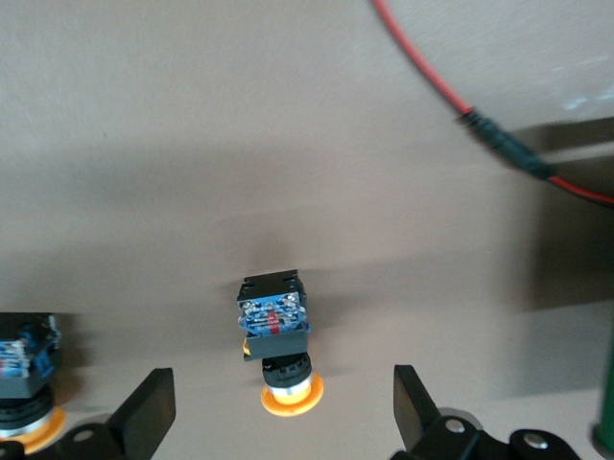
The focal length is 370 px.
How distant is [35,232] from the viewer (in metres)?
0.21

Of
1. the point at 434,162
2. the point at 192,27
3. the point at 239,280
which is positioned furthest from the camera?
the point at 239,280

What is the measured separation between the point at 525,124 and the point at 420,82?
0.06m

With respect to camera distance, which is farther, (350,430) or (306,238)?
(350,430)

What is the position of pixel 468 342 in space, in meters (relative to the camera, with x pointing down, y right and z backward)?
(0.072, 0.105, -0.245)

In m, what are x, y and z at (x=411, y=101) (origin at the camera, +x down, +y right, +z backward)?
(-0.069, 0.052, -0.191)

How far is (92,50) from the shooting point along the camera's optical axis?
0.579 feet

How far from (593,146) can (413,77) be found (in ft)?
0.36

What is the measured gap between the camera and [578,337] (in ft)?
0.81

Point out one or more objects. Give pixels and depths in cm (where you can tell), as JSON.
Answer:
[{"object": "red wire", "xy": [422, 67]}, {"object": "yellow-capped button", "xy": [276, 331], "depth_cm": 20.3}]

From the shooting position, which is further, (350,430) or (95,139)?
(350,430)

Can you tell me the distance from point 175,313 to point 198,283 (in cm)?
2.6

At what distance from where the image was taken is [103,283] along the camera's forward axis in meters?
0.22

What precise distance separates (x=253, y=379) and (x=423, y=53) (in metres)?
0.22

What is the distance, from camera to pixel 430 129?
197 mm

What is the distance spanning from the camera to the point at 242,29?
0.578 ft

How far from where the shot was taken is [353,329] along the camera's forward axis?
239mm

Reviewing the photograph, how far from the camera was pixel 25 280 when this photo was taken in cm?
21.7
